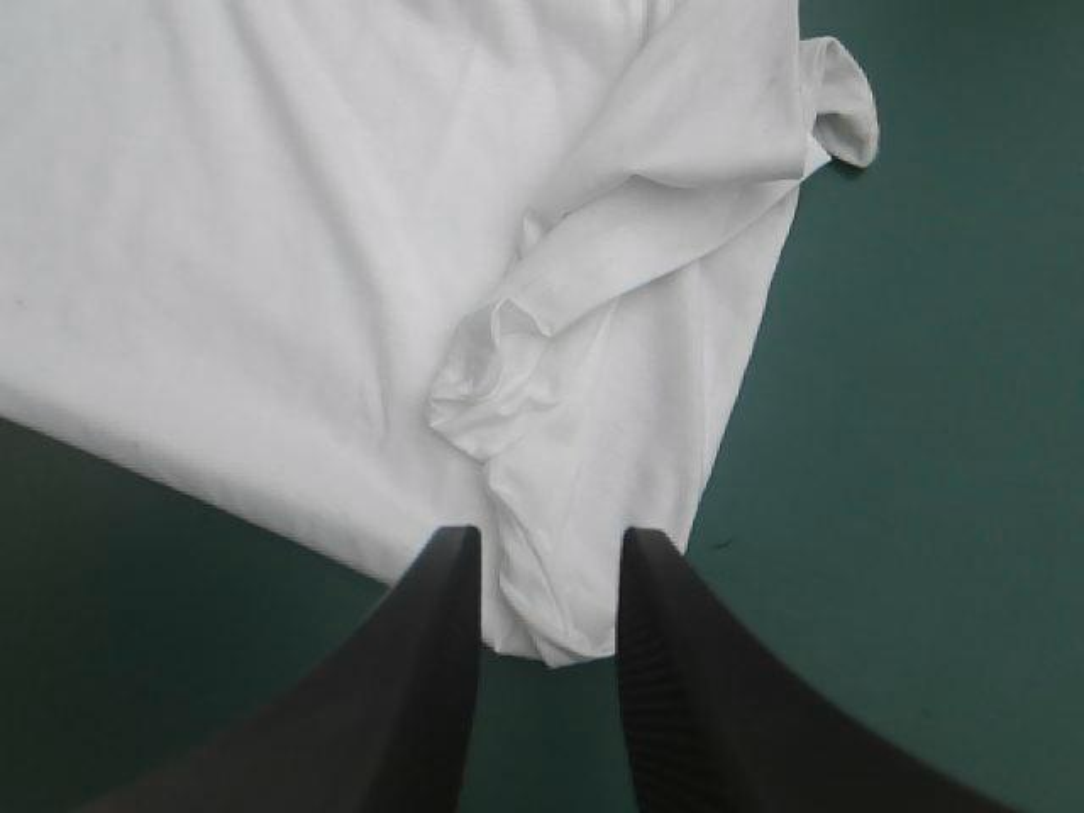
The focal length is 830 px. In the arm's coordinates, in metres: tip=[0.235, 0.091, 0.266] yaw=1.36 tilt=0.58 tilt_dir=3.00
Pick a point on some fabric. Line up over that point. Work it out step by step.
Fabric: at (375, 275)
Spot straight below the gripper: (561, 563)
Offset right in the image ≈ -0.073 m
Offset up in the image ≈ 0.106 m
Image right, in the arm's axes = (cos(yaw), sin(yaw)) = (cos(1.36), sin(1.36)) = (0.209, 0.978)
Image up, in the arm's axes = (-sin(yaw), cos(yaw)) = (-0.978, 0.209)
Move = offset right × image right + offset up × image up = -0.073 × (0.209, 0.978) + 0.106 × (-0.978, 0.209) = (-0.119, -0.049) m
Goal = tip + move = (0.235, 0.091) + (-0.119, -0.049) = (0.116, 0.042) m
Distance to move = √((-0.119)² + (-0.049)²) = 0.129 m
Already lined up (within 0.02 m)? 0.129 ≥ 0.02, so no
